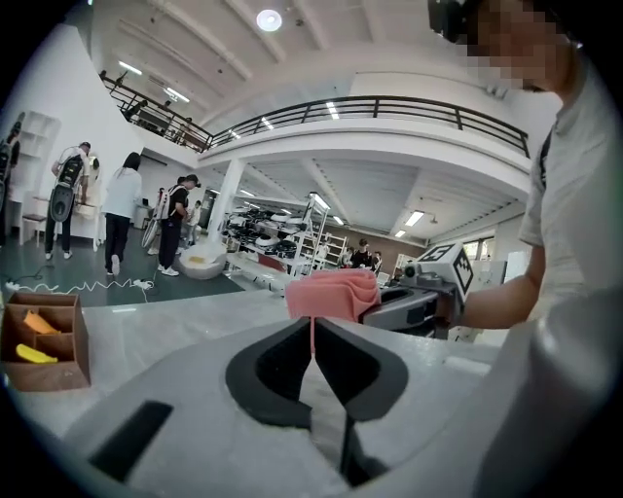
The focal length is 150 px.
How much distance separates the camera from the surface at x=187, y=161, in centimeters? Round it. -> About 336 centimeters.
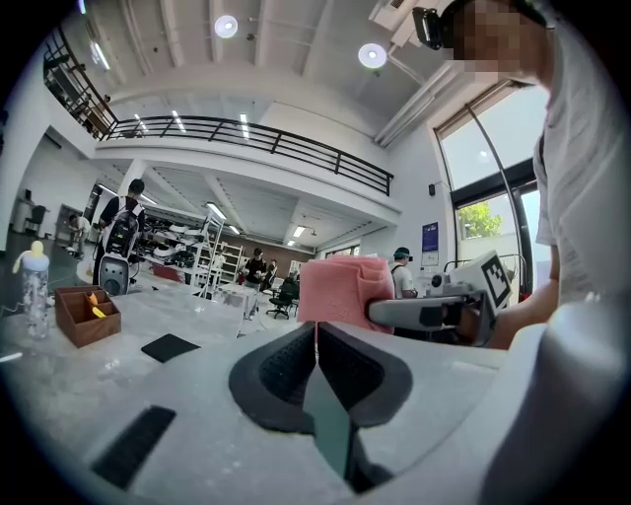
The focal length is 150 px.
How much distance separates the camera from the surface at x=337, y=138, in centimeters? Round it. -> About 301 centimeters.
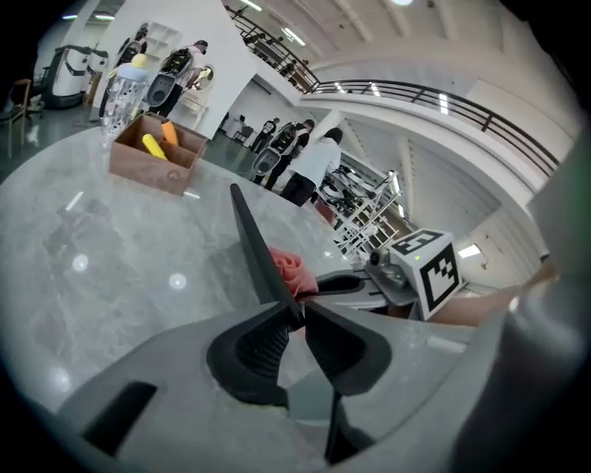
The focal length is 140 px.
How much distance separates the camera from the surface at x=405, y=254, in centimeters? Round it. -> About 13 centimeters.
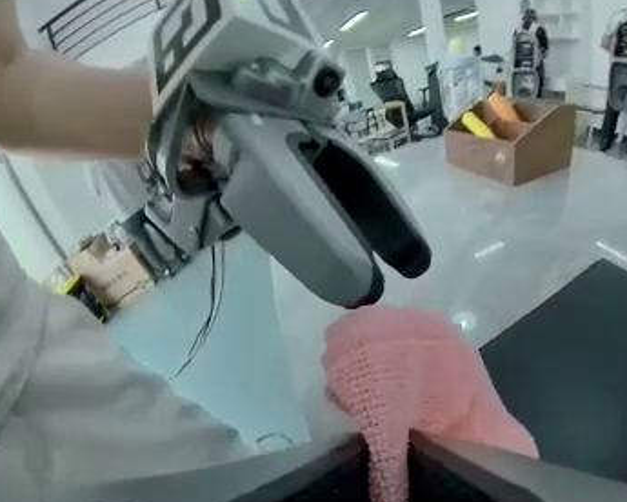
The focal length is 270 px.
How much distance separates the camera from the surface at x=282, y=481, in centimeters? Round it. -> About 6 centimeters.
